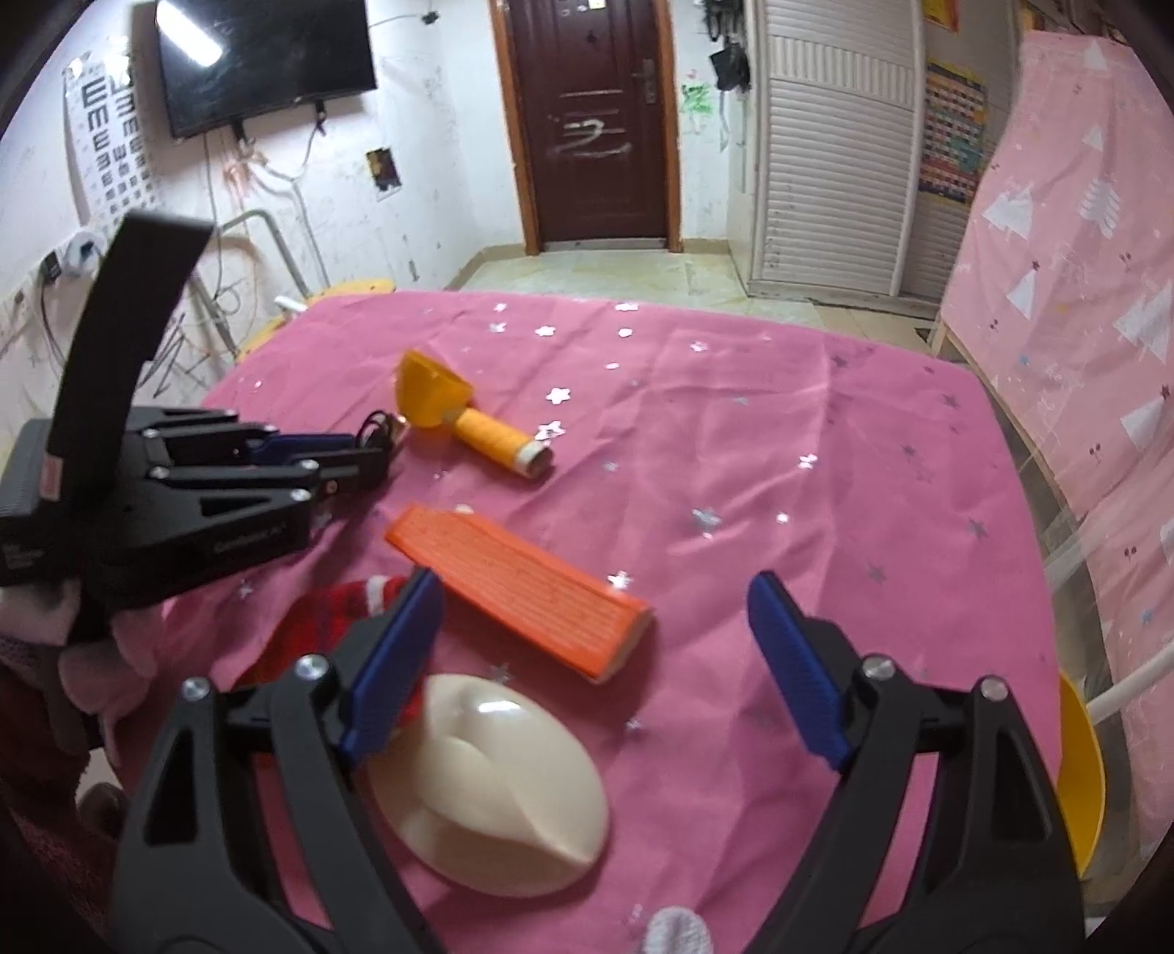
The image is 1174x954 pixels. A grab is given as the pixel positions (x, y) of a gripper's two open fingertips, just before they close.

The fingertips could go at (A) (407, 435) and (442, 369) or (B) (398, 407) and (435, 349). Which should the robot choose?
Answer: A

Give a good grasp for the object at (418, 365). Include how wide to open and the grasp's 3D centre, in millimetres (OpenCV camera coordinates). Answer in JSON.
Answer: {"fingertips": [[459, 459], [509, 421]], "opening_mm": 30, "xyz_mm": [-50, -10, 201]}

